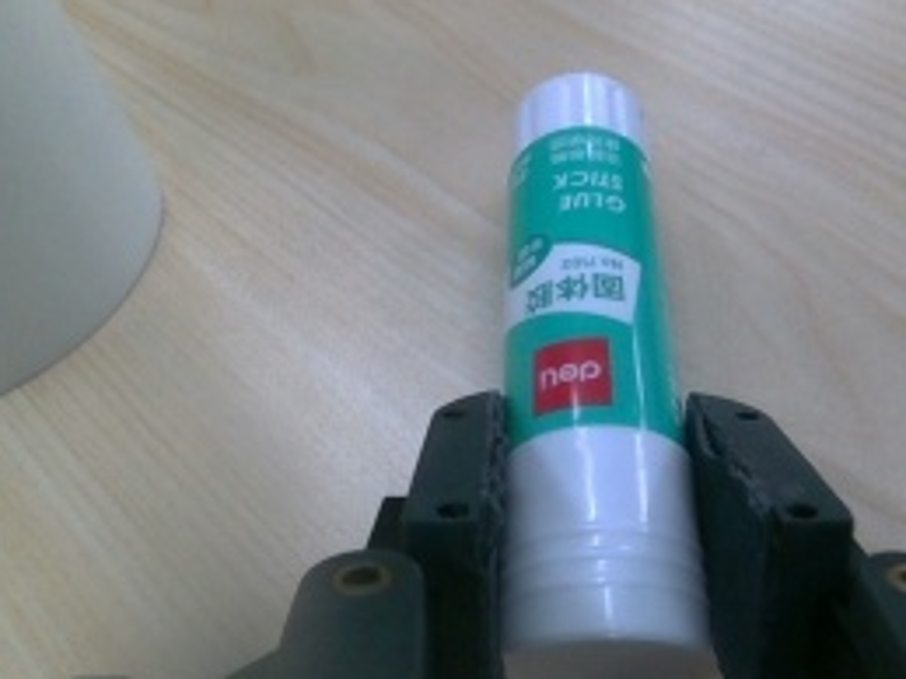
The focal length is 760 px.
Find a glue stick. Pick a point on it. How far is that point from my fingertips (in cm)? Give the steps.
Where the fingertips would meet: pixel (587, 456), depth ≈ 11.2 cm
Glue stick: pixel (589, 351), depth ≈ 9.5 cm
Ahead = object depth − fingertip depth = 9.5 − 11.2 = -1.7 cm
Right of the fingertips ≈ -0.1 cm
Down from the fingertips ≈ -1.4 cm
Straight-line distance = √(ahead² + right² + down²) = √((-1.7)² + (-0.1)² + (-1.4)²) = 2.2 cm
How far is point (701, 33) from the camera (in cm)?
17.6
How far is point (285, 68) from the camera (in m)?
0.177
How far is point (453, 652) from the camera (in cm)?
7.5
